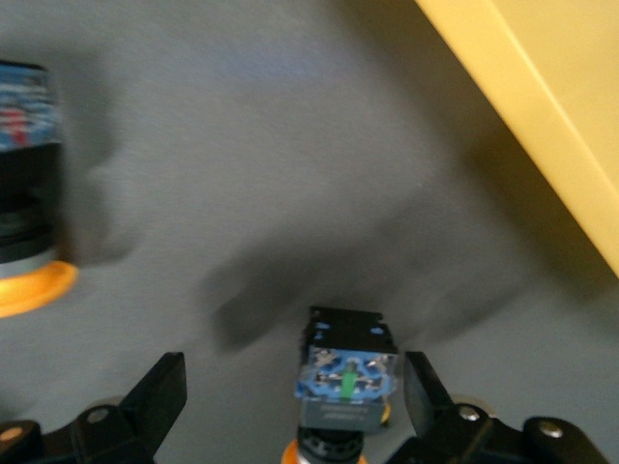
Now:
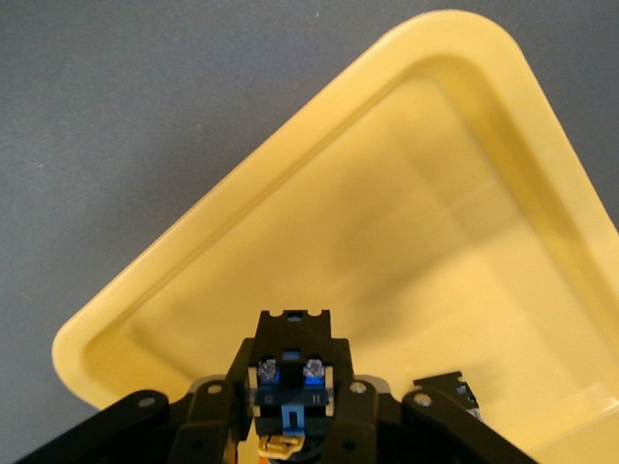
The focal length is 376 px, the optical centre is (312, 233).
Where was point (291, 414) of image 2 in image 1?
moved
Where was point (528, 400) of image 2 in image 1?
out of view
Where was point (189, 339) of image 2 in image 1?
out of view
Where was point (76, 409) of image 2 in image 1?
out of view
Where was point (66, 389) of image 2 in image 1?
out of view
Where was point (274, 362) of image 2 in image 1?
moved
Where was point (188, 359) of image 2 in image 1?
out of view
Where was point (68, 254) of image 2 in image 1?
out of view
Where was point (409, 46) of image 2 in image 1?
out of view
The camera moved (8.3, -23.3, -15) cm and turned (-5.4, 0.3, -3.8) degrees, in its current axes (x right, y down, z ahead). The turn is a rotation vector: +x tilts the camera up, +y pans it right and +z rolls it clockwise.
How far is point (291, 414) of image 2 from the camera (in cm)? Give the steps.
In image 1: it moved, so can't triangulate
Depth ≈ 12.7 cm
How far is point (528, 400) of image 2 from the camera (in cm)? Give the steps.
In image 1: out of view, so can't triangulate
Depth ≈ 26.0 cm
